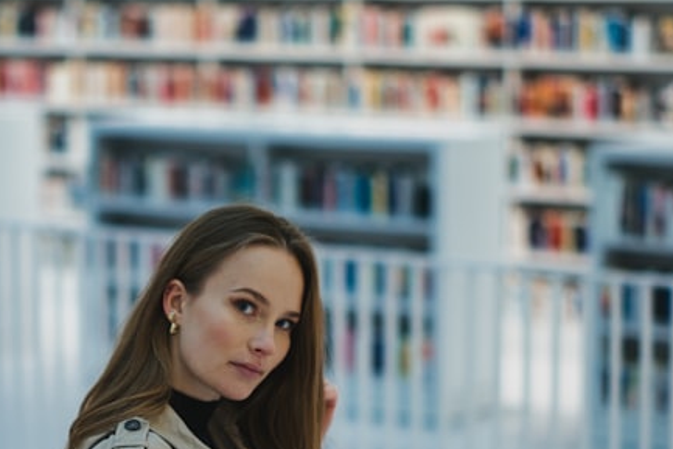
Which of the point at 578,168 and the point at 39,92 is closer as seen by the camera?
the point at 578,168

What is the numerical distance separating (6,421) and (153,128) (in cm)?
180

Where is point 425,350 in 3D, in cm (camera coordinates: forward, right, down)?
(822, 38, 54)

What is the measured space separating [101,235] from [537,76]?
13.6ft

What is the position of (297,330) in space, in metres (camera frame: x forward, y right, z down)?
(2.13, -0.04, 0.12)

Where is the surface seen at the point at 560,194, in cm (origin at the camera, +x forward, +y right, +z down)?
(982, 113, -15)

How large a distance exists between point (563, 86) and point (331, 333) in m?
3.51

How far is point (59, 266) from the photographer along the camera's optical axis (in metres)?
6.49

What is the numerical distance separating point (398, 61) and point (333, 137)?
2325 millimetres

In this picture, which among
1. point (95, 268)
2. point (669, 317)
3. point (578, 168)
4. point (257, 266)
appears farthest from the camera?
point (578, 168)

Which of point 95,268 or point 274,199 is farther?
point 274,199

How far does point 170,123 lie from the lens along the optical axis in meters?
8.70

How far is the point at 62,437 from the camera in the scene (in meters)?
6.72

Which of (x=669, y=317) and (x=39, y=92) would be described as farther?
(x=39, y=92)

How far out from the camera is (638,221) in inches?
308

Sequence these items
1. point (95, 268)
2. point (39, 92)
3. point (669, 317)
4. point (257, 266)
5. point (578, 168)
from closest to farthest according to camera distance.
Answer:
point (257, 266)
point (95, 268)
point (669, 317)
point (578, 168)
point (39, 92)

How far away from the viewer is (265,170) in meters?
8.77

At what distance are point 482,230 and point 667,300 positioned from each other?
0.82 metres

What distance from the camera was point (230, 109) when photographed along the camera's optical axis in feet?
35.7

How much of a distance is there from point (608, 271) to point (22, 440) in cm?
249

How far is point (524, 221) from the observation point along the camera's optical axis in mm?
10061

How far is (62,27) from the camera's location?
454 inches

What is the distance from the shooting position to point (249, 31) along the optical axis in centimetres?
1074
